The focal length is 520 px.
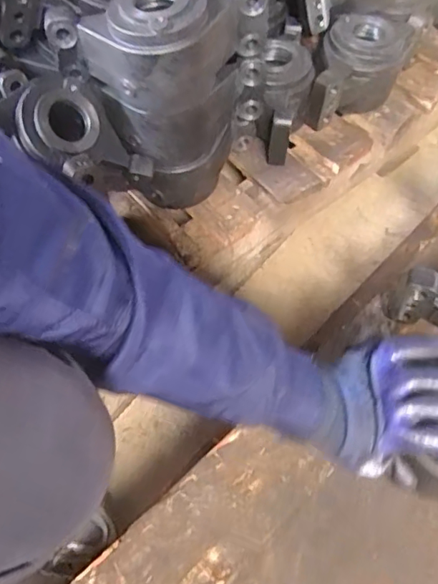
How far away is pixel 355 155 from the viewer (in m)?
0.773

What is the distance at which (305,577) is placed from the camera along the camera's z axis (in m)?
0.501

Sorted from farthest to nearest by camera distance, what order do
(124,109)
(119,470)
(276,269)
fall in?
(276,269) → (119,470) → (124,109)

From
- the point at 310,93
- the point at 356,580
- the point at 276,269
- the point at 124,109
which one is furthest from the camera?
the point at 276,269

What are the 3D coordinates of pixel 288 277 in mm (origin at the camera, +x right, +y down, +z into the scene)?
(103, -23, 814)

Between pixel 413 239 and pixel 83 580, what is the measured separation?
25.56 inches

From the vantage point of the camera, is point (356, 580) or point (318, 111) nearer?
point (356, 580)

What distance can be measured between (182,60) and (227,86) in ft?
0.298

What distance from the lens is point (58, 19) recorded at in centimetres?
52.3

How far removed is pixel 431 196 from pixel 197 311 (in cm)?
66.9

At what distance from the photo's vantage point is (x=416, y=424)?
45.7cm

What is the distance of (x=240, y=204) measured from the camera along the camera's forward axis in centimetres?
72.0

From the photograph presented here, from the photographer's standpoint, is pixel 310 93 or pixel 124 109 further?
pixel 310 93

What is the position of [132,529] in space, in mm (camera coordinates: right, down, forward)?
(-87, 232, 512)

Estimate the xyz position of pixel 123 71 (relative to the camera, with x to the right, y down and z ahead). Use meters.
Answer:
(-0.100, -0.227, 0.524)

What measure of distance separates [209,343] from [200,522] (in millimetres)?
251

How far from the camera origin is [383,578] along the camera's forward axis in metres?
0.506

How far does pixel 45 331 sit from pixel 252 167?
0.544 m

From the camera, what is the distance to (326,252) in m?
0.813

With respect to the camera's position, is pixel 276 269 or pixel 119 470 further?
pixel 276 269

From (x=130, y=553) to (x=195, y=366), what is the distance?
0.264 metres

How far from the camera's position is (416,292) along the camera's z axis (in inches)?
22.06

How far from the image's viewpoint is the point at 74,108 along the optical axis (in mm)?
550
